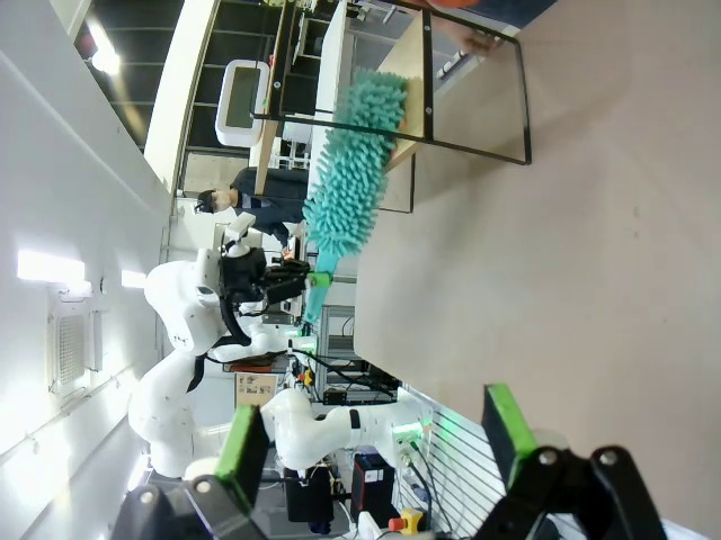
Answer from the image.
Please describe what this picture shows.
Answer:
The picture, which is turned on its side, shows a robotic workspace in which a white robot arm holds a fluffy cleaning tool against a small shelf unit on a table, with a person in the background.
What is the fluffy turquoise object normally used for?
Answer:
Removing dust from surfaces.
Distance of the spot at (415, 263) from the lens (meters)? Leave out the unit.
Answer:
0.85
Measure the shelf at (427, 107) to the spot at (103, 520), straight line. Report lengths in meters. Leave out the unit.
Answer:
4.12
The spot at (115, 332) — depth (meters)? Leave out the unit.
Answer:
3.54
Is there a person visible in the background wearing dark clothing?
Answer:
Yes, there is.
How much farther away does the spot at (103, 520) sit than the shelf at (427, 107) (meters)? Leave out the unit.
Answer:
2.25
